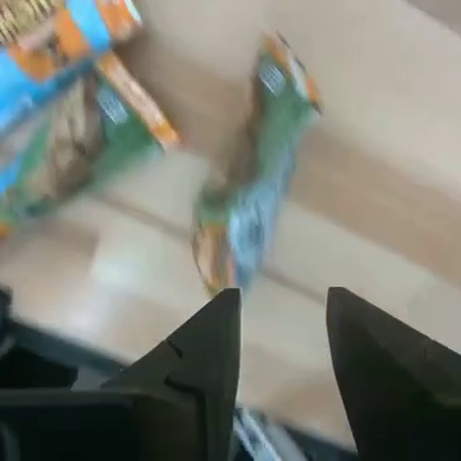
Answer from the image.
What lateral offset separates the greenish bar from the gripper's fingertips?
Left 0.007 metres
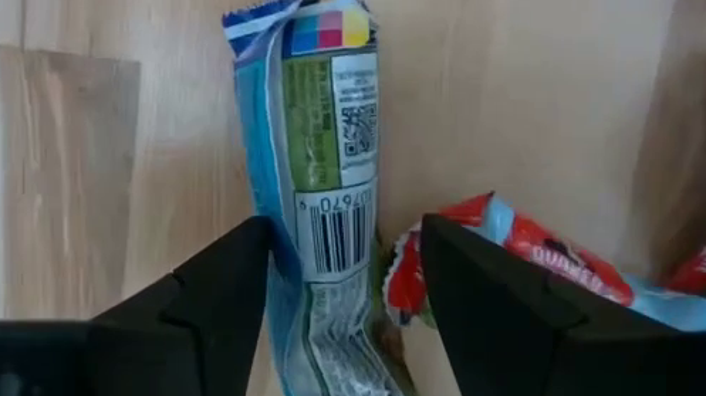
What lateral offset separates the blue bar at [324, 182] from the gripper's fingertips?
Left 0.006 metres
